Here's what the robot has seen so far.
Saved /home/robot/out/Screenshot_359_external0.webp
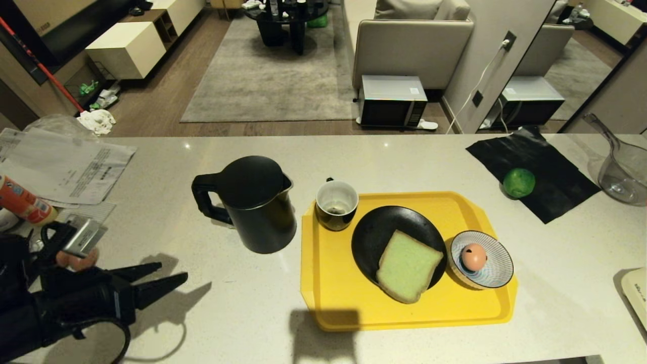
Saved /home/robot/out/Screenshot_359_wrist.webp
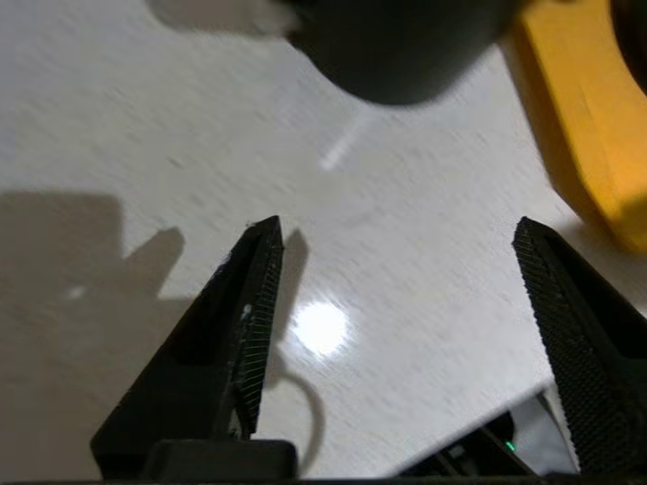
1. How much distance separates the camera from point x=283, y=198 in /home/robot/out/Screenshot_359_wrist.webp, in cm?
Roughly 26.1 centimeters.
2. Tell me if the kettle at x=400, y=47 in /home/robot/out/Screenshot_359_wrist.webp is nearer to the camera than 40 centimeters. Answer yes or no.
yes
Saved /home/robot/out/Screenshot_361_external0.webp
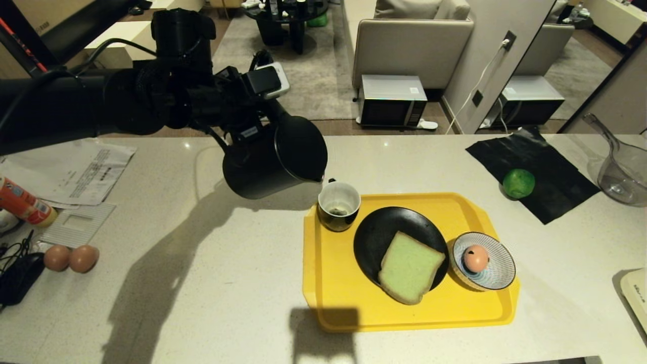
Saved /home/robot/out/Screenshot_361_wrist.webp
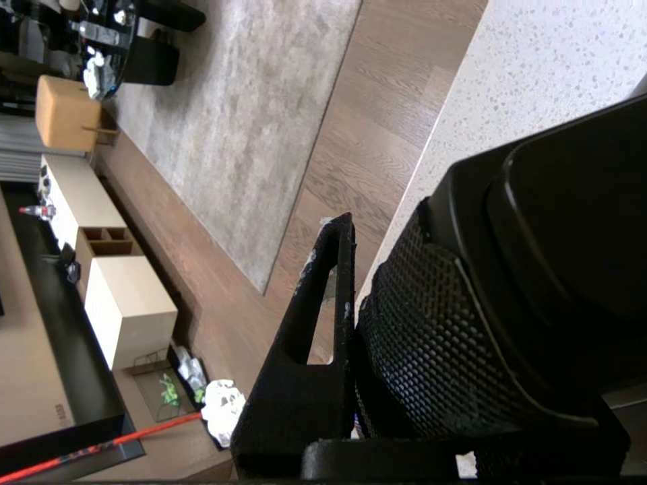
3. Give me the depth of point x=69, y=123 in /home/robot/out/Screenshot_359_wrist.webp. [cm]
Its depth is about 24.2 centimeters.
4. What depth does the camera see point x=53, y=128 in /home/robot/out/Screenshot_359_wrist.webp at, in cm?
Somewhere near 24.0 centimeters.
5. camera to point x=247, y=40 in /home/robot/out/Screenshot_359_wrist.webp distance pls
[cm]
Roughly 26.8 centimeters from the viewpoint.
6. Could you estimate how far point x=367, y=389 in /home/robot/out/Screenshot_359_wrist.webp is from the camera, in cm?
Looks like 25.8 centimeters.
